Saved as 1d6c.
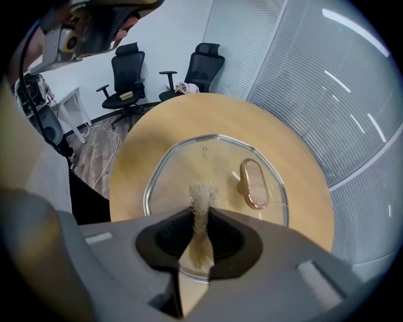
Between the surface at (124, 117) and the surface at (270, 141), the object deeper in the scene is the surface at (124, 117).
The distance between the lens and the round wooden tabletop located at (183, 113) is 0.30 metres.
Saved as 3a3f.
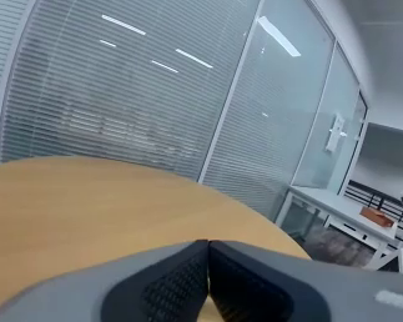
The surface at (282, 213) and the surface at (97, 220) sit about 1.84 metres from each other.
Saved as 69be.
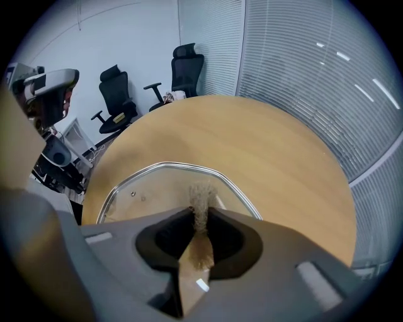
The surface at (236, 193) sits 0.16 metres from the camera.
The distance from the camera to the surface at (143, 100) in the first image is 1.43 metres.
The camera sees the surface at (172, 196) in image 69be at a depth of 0.16 metres.
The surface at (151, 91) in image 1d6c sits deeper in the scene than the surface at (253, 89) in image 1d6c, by 0.64 metres.
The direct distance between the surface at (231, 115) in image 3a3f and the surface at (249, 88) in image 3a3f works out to 0.23 metres.
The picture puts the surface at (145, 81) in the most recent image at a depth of 1.13 metres.
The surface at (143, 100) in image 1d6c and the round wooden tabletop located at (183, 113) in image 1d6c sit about 1.81 metres from each other.
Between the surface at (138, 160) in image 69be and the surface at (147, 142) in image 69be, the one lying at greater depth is the surface at (147, 142) in image 69be.
